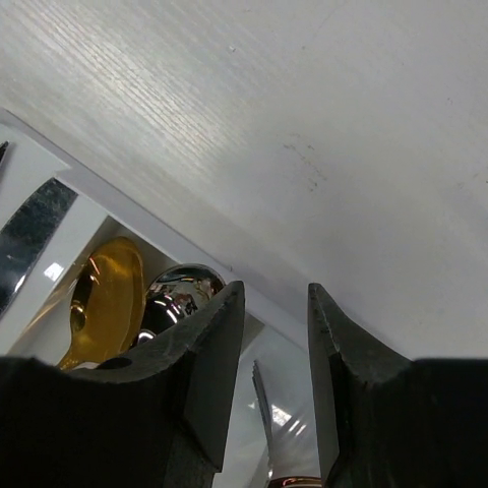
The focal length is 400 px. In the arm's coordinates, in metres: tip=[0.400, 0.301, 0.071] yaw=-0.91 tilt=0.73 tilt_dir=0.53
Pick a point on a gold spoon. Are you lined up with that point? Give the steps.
Gold spoon: pixel (108, 304)
Spot straight below the gripper: (266, 264)
Offset right in the picture: about -0.066 m
Offset up in the picture: about -0.008 m
Picture right, in the arm's axes = (cos(yaw), sin(yaw)) = (cos(-0.91), sin(-0.91)) = (0.614, -0.790)
Picture up, in the arm's axes = (-sin(yaw), cos(yaw)) = (0.790, 0.614)
Move = offset right * picture right + offset up * picture up = -0.066 * (0.614, -0.790) + (-0.008) * (0.790, 0.614) = (-0.047, 0.047) m
New position = tip + move = (0.400, 0.301) + (-0.047, 0.047) = (0.353, 0.348) m
Distance to move = sqrt((-0.047)^2 + 0.047^2) = 0.066 m
Lined up (within 0.02 m)? 0.066 >= 0.02, so no
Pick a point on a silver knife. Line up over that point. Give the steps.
Silver knife: pixel (3, 268)
Spot straight below the gripper: (266, 264)
Offset right in the picture: about -0.122 m
Offset up in the picture: about 0.001 m
Picture right, in the arm's axes = (cos(yaw), sin(yaw)) = (cos(-0.91), sin(-0.91)) = (0.614, -0.790)
Picture up, in the arm's axes = (-sin(yaw), cos(yaw)) = (0.790, 0.614)
Move = offset right * picture right + offset up * picture up = -0.122 * (0.614, -0.790) + 0.001 * (0.790, 0.614) = (-0.074, 0.097) m
New position = tip + move = (0.400, 0.301) + (-0.074, 0.097) = (0.326, 0.398) m
Distance to move = sqrt((-0.074)^2 + 0.097^2) = 0.122 m
Lined up before the move (within 0.02 m)? 0.122 >= 0.02, so no
